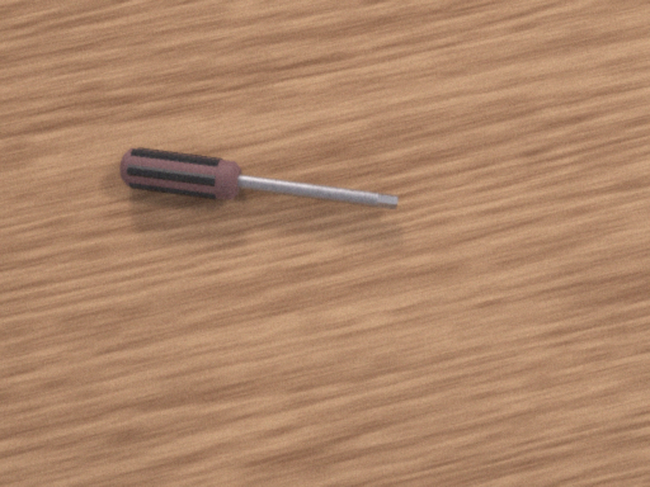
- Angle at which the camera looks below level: 80°
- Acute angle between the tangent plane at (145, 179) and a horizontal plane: 51°
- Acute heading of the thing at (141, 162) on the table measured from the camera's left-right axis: 8°
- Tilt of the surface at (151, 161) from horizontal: 7°
